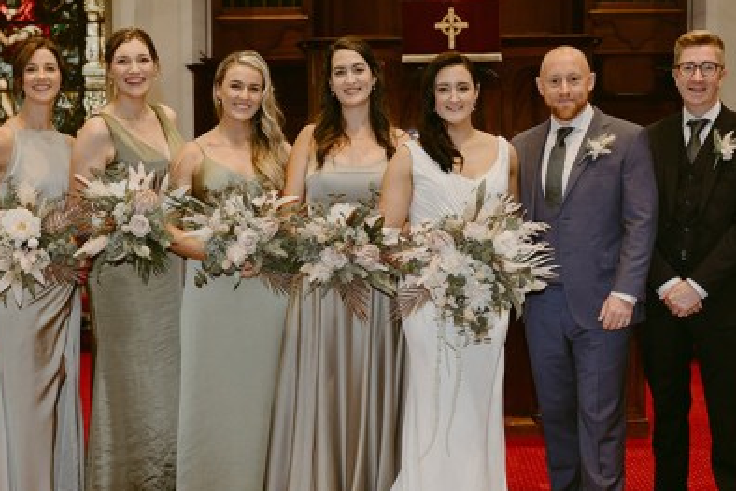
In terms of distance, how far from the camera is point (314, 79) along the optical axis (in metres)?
9.21

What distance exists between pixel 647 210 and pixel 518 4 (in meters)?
7.46

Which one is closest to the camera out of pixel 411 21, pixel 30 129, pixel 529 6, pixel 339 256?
pixel 339 256

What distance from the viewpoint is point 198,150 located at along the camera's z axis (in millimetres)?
4209

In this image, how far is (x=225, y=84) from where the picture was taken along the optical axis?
420cm

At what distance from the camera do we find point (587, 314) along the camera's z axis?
383cm

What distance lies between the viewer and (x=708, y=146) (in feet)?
12.8

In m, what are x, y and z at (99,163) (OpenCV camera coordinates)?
(-1.00, -0.31, 4.22)

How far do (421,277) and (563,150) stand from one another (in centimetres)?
77

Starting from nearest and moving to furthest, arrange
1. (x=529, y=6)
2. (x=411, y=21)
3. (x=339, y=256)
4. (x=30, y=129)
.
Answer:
(x=339, y=256) < (x=30, y=129) < (x=411, y=21) < (x=529, y=6)

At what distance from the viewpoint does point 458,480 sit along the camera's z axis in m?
3.72

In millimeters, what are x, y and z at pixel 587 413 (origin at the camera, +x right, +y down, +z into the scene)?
(760, 582, 3851)

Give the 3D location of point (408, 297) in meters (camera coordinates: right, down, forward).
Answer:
(0.13, 0.17, 3.74)

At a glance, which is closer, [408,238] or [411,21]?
[408,238]

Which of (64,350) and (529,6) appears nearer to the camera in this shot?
(64,350)

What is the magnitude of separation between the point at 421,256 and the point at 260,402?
98 centimetres

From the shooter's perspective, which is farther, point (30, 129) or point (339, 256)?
point (30, 129)

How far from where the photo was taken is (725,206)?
12.6 feet

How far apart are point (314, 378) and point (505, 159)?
104cm

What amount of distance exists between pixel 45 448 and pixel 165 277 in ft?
2.49

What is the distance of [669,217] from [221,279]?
5.37ft

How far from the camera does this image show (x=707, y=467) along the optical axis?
217 inches

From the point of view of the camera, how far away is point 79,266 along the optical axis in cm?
411
